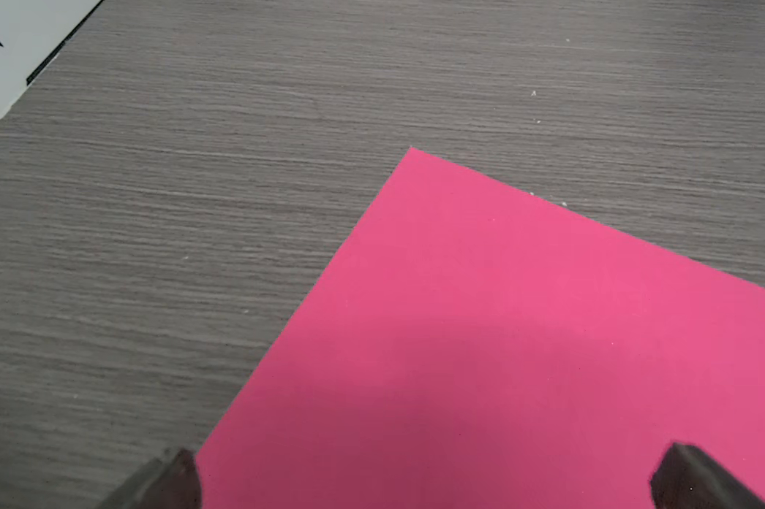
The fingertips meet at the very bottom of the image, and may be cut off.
### I need to center on the pink paper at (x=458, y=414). Shift left or right?
right

### What's the approach-axis offset to the pink paper from the fingertips in millimeters? Leave out the unit.
52

